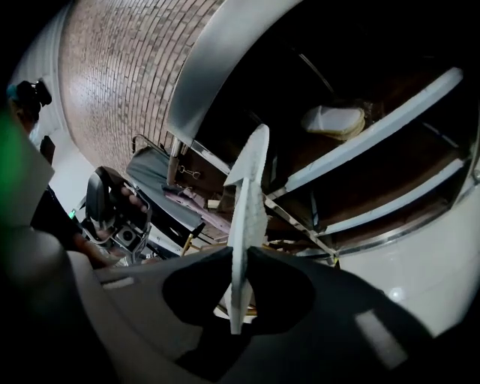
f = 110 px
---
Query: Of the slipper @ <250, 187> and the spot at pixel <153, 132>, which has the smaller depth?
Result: The slipper @ <250, 187>
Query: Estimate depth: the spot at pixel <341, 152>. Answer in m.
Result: 0.176 m
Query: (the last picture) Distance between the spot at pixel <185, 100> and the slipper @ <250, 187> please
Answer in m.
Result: 0.195 m
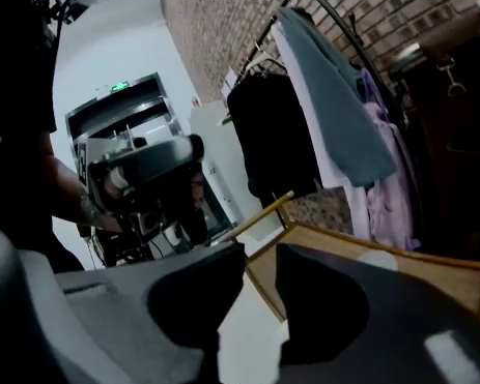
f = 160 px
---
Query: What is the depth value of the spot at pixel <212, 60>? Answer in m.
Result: 1.460 m
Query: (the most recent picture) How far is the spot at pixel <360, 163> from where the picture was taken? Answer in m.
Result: 0.274 m
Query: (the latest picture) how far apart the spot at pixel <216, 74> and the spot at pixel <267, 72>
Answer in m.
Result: 1.354 m
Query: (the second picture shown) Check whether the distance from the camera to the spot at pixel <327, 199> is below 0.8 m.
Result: No
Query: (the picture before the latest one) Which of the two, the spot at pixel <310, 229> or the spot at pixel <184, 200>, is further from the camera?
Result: The spot at pixel <184, 200>
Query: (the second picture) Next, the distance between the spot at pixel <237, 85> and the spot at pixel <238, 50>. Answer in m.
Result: 0.738 m
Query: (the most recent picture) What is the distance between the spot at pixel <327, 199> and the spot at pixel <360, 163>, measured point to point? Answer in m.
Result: 0.879 m
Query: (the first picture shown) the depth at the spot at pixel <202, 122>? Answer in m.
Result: 0.184 m
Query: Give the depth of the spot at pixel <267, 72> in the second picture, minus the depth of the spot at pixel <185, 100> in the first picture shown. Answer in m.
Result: 0.409 m
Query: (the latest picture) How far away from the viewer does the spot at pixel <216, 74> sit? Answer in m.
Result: 1.546 m
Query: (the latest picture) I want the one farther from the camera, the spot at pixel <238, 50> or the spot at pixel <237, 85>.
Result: The spot at pixel <238, 50>
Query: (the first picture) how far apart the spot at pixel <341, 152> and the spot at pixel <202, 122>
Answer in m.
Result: 0.277 m
